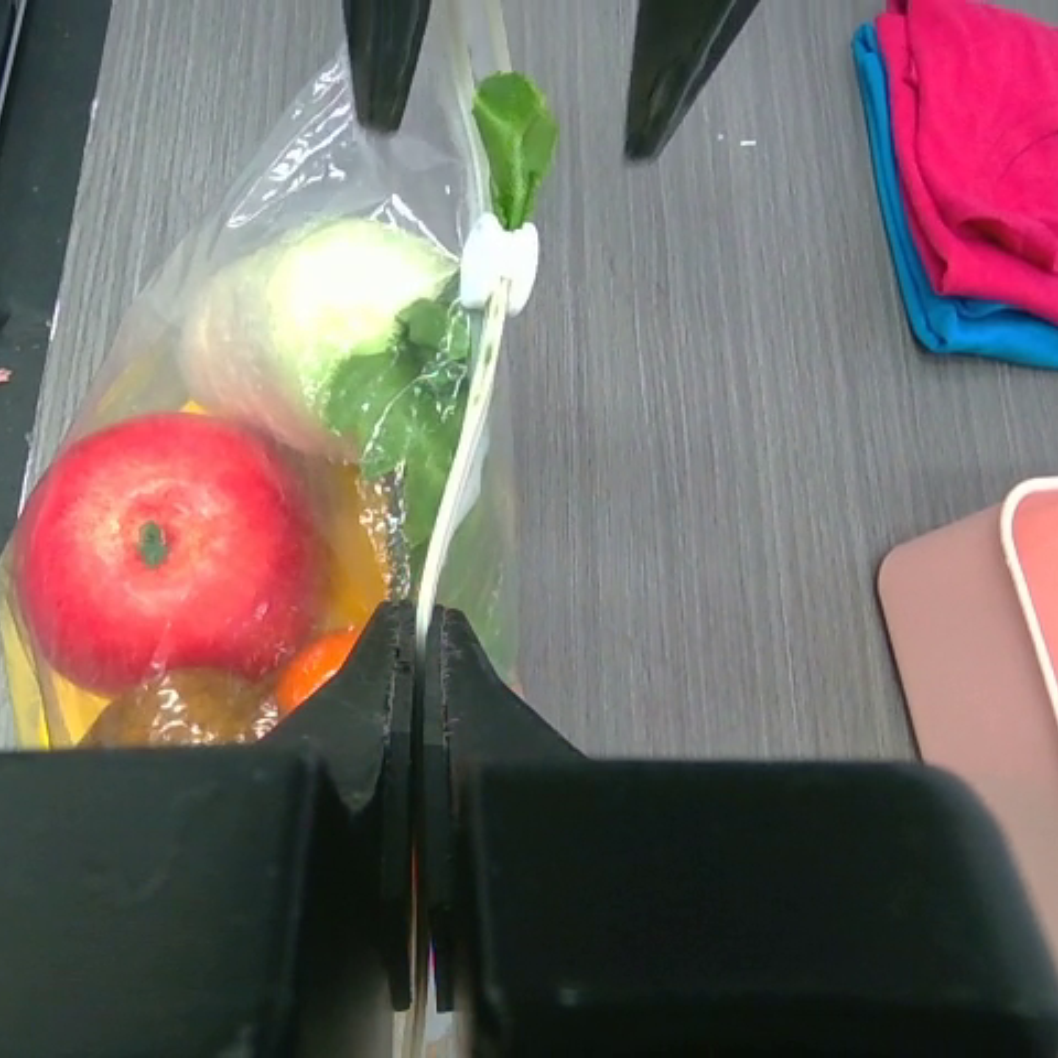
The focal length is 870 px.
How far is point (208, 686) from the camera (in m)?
0.190
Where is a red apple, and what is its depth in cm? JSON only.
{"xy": [164, 545], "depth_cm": 19.3}
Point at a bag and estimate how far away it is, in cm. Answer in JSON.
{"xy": [283, 461], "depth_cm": 19.2}
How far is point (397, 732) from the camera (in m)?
0.096
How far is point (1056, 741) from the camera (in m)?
0.325
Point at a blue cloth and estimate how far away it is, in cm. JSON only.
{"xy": [948, 325], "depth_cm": 44.9}
